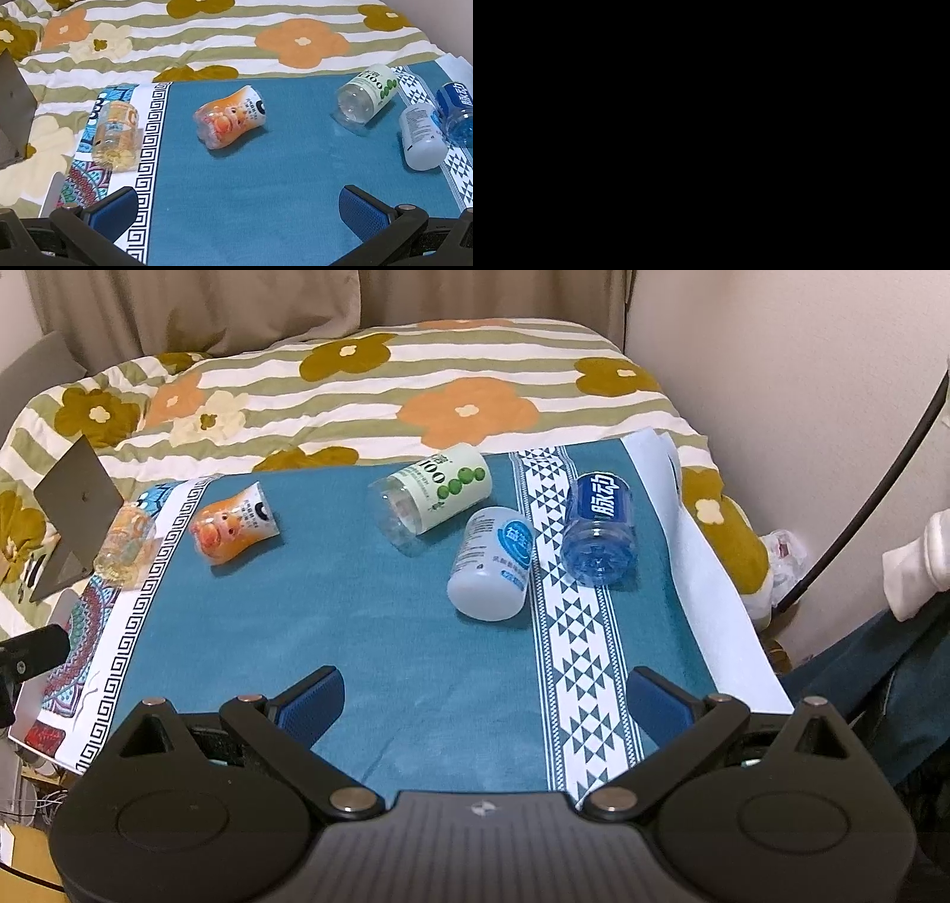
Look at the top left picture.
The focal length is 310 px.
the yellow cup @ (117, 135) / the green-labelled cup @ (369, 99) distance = 32.9 cm
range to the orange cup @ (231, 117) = 38.4 cm
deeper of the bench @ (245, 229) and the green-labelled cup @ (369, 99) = the green-labelled cup
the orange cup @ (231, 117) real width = 5.5 cm
